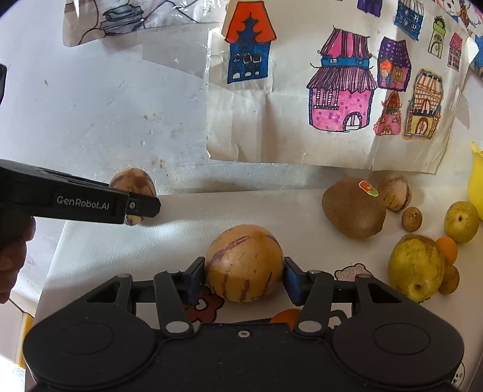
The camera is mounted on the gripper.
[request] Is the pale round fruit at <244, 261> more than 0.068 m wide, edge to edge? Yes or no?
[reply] No.
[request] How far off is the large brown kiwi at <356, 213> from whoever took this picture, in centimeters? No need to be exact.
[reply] Approx. 18 cm.
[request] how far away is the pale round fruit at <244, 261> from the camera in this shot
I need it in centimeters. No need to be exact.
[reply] Approx. 11 cm.
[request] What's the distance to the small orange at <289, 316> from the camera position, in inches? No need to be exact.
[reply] Approx. 4 in.
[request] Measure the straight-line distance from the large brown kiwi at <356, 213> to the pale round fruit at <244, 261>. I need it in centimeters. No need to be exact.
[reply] Approx. 12 cm.
